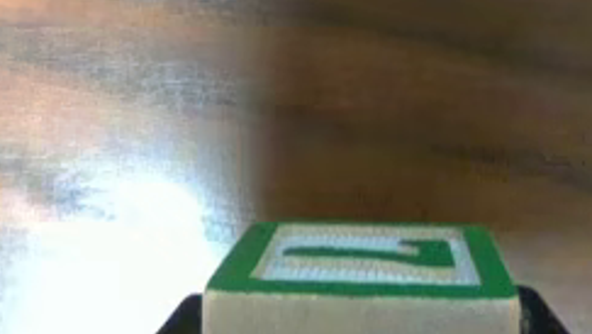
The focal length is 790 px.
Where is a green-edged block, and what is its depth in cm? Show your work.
Pixel: (356, 259)
Edges: (228, 256), (503, 263)
Size in the image = √((503 - 228)² + (263 - 256)²) = 275 px
True size ≈ 3.1 cm
Depth = focal length · true size / size in the image = 790 · 3.1 / 275 = 8.9 cm
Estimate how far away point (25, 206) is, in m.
0.117
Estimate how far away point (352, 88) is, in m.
0.112
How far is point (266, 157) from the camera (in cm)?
11.4
